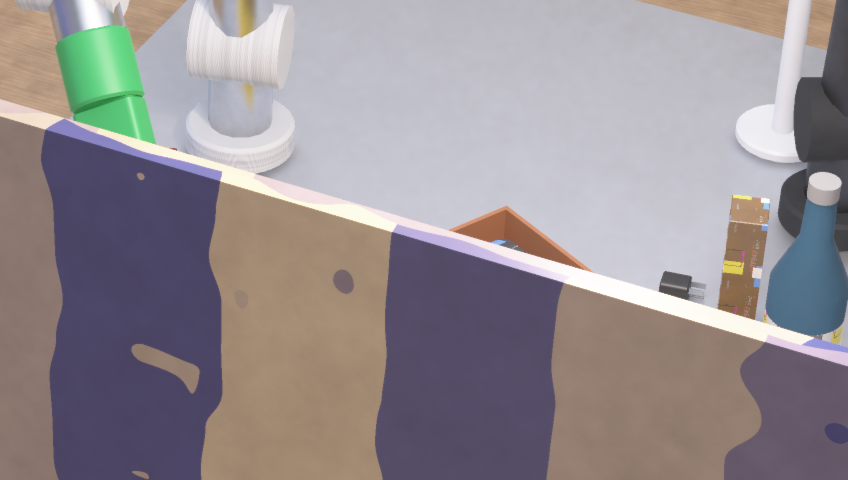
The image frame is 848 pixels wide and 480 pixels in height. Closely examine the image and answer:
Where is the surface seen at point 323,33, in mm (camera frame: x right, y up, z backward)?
(-118, 243, -3405)

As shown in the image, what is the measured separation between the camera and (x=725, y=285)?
9.221 ft

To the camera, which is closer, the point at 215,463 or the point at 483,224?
the point at 215,463

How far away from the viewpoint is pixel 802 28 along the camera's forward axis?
10.398 ft

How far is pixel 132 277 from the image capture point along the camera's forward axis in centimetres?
221.4

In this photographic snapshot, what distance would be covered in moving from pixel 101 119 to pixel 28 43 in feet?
6.905

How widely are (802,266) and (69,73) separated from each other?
73.0 cm

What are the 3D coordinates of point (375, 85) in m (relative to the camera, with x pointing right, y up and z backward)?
(-0.056, 0.177, -3.319)

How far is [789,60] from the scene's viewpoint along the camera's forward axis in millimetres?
3194

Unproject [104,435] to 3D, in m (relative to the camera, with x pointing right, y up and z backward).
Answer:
(-0.256, -0.157, -2.321)

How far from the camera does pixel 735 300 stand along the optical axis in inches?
111.00

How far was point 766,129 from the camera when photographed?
10.686ft

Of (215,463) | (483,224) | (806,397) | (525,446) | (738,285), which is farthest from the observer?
(483,224)

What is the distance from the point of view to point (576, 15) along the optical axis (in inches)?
136.34

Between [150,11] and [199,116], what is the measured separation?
5.964ft

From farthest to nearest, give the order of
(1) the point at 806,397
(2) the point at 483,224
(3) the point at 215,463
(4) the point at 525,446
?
(2) the point at 483,224
(3) the point at 215,463
(4) the point at 525,446
(1) the point at 806,397

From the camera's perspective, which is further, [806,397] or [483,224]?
[483,224]

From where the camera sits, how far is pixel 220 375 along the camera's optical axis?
2232mm

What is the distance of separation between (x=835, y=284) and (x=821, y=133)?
13.62 inches

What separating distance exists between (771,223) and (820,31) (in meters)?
1.943

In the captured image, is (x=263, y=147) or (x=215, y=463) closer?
(x=215, y=463)

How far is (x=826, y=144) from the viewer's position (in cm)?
302.7

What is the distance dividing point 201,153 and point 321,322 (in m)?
1.026
